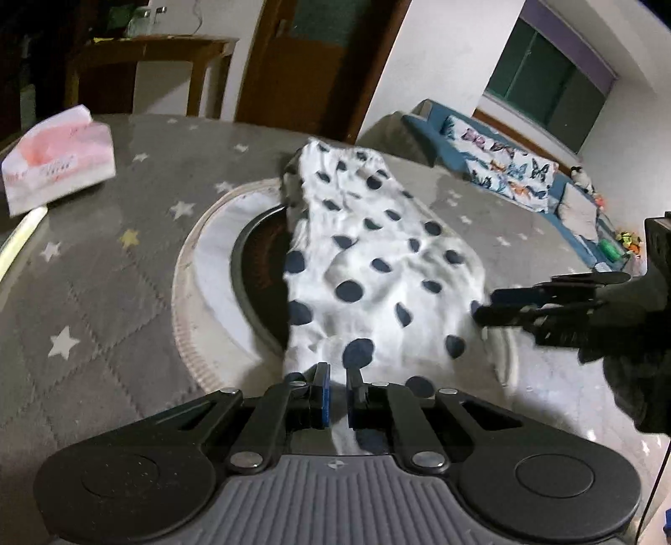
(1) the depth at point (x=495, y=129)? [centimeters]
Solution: 225.6 cm
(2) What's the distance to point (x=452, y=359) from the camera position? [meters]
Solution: 0.213 m
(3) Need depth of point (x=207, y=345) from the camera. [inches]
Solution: 6.9 in
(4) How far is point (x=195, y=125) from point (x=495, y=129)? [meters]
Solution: 2.763 m
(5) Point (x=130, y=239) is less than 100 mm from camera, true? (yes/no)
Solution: no
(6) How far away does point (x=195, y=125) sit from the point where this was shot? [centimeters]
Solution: 40.3 cm
